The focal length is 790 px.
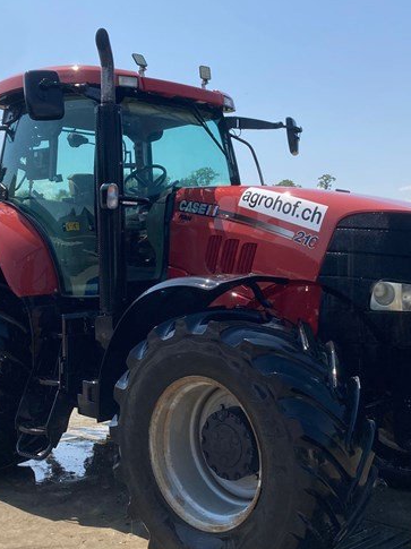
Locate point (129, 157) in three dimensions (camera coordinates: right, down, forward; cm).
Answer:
(-45, -69, 463)

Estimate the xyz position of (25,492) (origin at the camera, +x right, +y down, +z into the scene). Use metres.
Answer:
(-1.05, 1.27, 4.62)

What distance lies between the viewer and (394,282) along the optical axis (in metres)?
3.66

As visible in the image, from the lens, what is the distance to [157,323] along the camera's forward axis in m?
4.09

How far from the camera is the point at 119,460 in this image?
375cm

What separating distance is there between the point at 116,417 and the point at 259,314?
37.2 inches

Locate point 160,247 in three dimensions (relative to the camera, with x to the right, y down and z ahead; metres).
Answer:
(-0.26, -0.16, 4.52)

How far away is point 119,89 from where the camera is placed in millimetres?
4628

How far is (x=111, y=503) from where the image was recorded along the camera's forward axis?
4.44 metres

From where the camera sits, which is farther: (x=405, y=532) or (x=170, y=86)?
(x=170, y=86)

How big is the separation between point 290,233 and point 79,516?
1871mm

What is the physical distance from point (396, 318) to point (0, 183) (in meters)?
2.95

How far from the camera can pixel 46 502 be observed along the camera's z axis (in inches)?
176

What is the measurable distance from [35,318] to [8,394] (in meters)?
0.46

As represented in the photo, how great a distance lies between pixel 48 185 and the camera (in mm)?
4929

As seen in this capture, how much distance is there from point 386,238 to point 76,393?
6.40ft

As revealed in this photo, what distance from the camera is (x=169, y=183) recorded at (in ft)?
15.6

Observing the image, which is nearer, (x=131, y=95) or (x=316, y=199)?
(x=316, y=199)

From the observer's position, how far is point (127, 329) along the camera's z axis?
13.3ft

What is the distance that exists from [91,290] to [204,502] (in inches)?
61.3

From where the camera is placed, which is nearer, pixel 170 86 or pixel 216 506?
pixel 216 506
